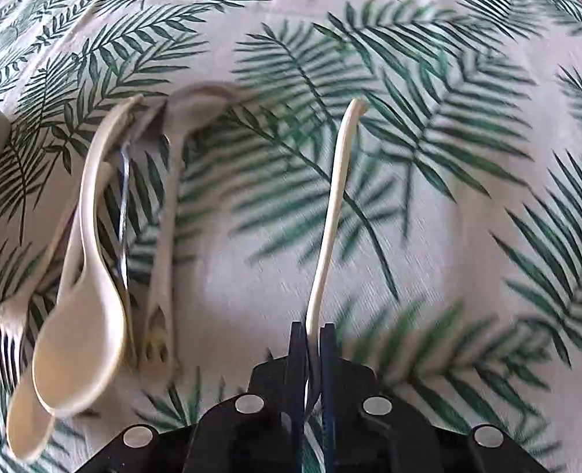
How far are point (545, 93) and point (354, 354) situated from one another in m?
0.190

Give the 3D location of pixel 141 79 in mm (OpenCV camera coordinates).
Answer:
(-98, -102, 201)

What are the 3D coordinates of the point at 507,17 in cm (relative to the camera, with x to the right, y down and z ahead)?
(15.9, -16.8, 19.5)

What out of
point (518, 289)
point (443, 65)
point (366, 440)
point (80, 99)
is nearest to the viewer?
point (366, 440)

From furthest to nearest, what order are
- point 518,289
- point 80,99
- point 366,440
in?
point 80,99, point 518,289, point 366,440

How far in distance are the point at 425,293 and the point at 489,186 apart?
0.202ft

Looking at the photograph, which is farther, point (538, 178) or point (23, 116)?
point (23, 116)

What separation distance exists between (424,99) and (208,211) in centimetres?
12.3

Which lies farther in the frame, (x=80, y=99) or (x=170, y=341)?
(x=80, y=99)

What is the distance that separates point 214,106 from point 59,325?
0.441ft

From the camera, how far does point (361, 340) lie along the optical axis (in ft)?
0.425

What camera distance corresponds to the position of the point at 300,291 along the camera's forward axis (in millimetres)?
139

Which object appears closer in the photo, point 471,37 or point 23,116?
point 471,37

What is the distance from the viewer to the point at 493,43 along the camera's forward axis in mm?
183

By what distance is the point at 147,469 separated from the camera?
0.059 meters

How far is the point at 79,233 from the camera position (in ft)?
0.503

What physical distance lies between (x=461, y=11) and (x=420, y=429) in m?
0.261

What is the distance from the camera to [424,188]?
14.9 centimetres

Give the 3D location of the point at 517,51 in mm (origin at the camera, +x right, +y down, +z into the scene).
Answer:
(148, -126, 179)

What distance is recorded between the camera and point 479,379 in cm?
11.7

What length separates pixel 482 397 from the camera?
11.4 centimetres

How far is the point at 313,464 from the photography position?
0.114 metres

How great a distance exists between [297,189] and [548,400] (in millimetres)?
144
